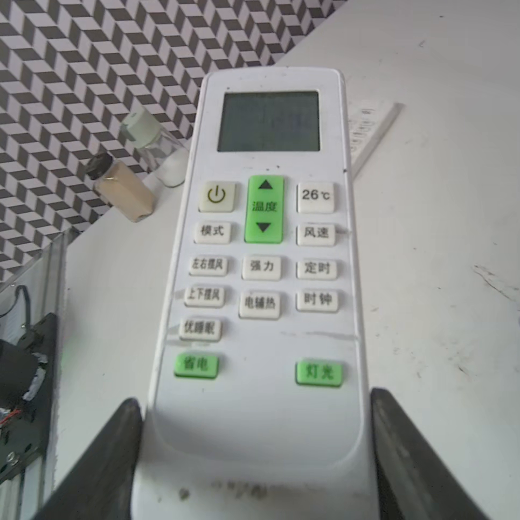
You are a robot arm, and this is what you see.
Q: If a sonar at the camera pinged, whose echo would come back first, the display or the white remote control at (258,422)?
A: The white remote control
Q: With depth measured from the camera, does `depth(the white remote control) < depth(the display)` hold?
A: Yes
